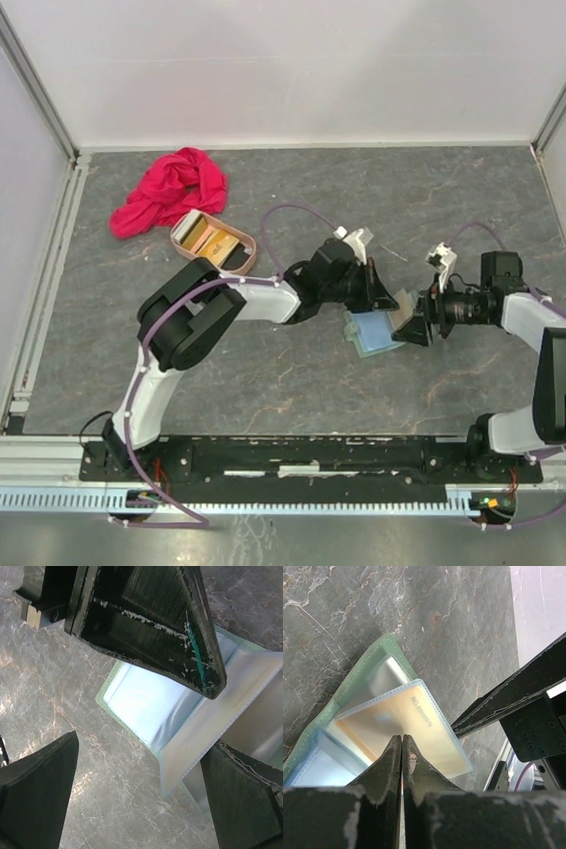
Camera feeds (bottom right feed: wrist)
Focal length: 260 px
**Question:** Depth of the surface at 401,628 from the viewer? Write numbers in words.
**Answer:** twenty centimetres

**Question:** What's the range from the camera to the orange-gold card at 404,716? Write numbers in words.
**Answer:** fourteen centimetres

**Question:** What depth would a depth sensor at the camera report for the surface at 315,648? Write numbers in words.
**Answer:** fourteen centimetres

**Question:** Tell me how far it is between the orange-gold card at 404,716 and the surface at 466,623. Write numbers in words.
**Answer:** nineteen centimetres

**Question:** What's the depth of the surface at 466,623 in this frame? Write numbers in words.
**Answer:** thirty centimetres

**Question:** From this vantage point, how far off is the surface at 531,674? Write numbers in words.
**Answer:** fifteen centimetres

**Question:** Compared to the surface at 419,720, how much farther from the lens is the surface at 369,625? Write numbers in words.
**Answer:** two centimetres

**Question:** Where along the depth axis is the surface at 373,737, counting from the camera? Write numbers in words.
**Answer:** fifteen centimetres

